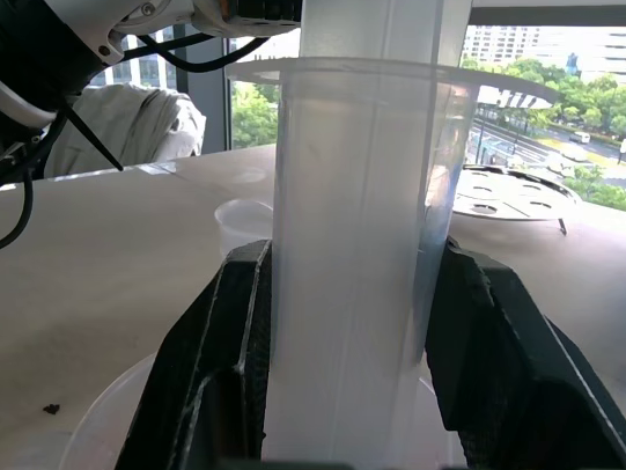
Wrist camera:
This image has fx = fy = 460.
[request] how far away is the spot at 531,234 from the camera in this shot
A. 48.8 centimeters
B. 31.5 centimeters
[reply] A. 48.8 centimeters
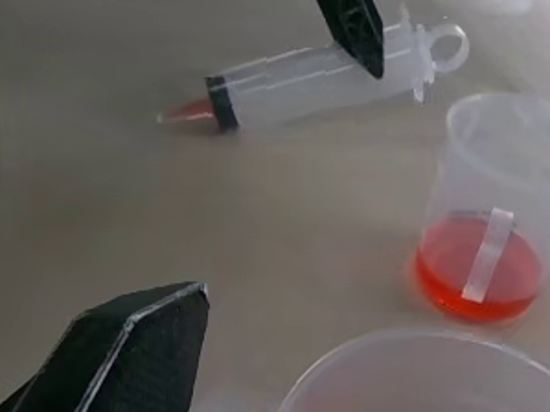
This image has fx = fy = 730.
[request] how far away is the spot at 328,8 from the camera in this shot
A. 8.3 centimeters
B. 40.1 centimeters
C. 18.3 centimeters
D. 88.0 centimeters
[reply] B. 40.1 centimeters
